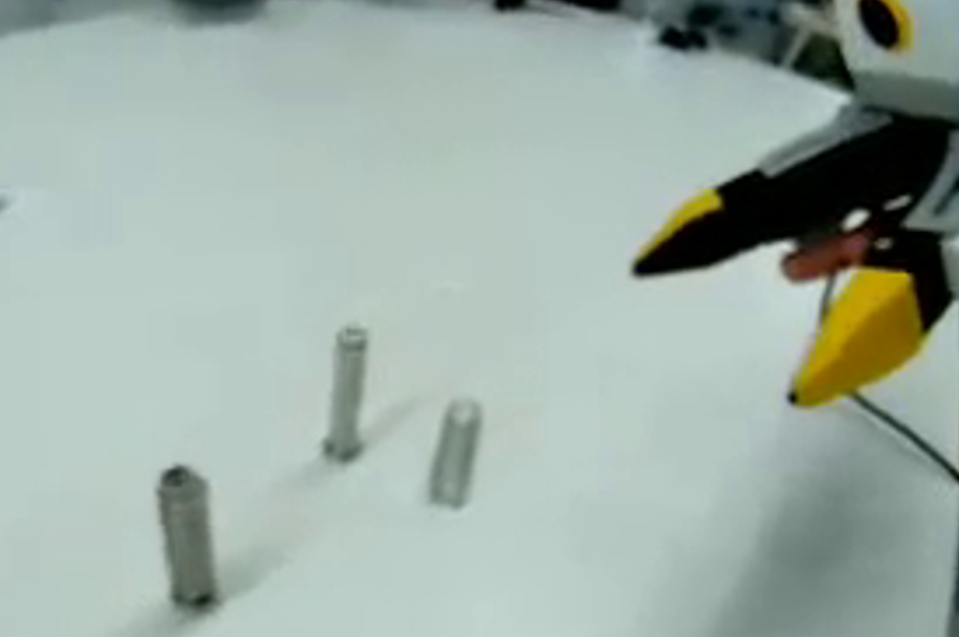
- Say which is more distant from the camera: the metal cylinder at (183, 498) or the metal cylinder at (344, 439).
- The metal cylinder at (344, 439).
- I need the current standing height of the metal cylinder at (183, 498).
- 5.6 cm.
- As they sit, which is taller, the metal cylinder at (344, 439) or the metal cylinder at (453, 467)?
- The metal cylinder at (344, 439).
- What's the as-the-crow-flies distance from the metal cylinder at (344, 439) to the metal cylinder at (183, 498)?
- 10.1 cm.
